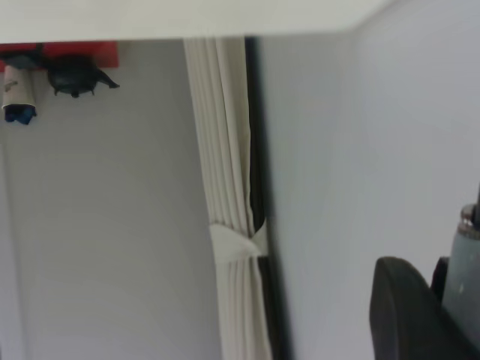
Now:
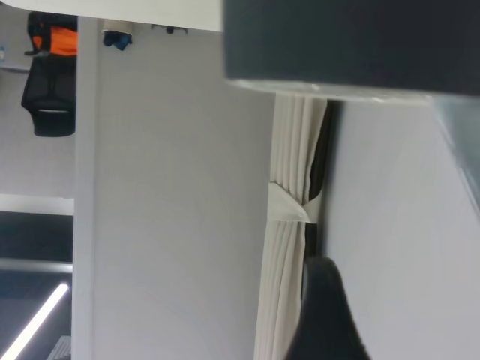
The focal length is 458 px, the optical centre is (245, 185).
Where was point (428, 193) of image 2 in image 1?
[374, 171]
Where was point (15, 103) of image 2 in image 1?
out of view
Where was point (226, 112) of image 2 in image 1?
[151, 168]
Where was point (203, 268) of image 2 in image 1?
[157, 340]
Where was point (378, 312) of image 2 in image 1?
[355, 316]
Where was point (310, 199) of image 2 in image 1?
[255, 230]
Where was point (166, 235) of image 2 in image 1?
[108, 313]
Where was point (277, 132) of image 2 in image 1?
[208, 172]
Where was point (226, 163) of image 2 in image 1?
[161, 219]
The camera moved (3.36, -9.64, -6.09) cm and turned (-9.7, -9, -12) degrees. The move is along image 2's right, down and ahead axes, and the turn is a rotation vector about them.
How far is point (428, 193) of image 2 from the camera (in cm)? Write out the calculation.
Same point in image 1: (374, 171)
Lens distortion: small
Corrected for the turn = (374, 171) rotated by (9.7, 9, 12) degrees = (467, 127)
Parallax in y = 127 - 193 = -66 px
Pixels from centre = 127 - 185 = -58 px
Depth = (focal length · move down - pixels from centre · move ahead) / parallax = (458 · (-9.64) - (-58) · (-6.09)) / (-66) = (-4415.12 - 353.22) / (-66) = -4768.34 / (-66) = 72.2 cm
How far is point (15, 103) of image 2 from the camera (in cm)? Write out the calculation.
Same point in image 1: out of view, so can't triangulate
Depth by eye ≈ 360.4 cm
